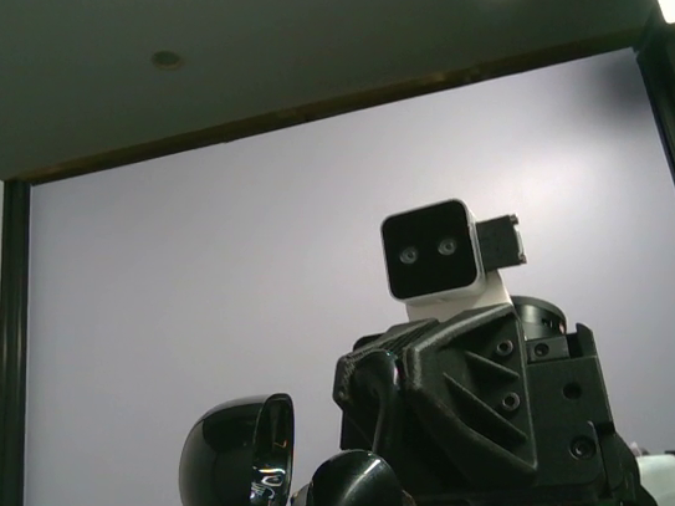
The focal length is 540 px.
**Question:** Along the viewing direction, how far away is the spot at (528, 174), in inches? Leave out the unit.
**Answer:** 30.0

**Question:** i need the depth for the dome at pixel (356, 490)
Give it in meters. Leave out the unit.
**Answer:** 0.073

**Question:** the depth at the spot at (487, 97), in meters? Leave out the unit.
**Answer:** 0.811

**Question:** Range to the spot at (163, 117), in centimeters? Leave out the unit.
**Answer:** 268.5

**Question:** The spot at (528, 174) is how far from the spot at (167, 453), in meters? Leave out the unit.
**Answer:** 0.651

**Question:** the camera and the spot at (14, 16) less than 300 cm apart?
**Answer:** Yes.

